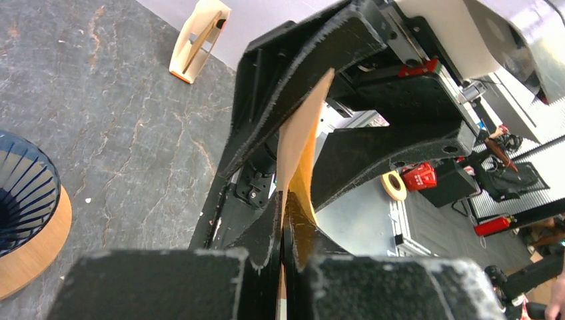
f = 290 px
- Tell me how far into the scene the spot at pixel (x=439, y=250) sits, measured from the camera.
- Somewhere near 274.0 cm.
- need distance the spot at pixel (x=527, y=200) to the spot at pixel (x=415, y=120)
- Around 437.0 cm, point to point.
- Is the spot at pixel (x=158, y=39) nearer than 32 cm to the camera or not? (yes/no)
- no
